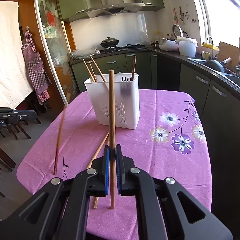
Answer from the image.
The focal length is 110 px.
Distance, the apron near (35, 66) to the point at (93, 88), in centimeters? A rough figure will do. 123 centimeters
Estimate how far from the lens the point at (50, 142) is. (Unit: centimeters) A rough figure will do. 35 centimeters
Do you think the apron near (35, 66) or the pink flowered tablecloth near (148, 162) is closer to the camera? The pink flowered tablecloth
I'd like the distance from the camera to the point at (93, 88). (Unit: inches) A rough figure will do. 12 inches
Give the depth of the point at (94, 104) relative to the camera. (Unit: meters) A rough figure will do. 0.33 meters
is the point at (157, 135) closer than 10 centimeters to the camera No
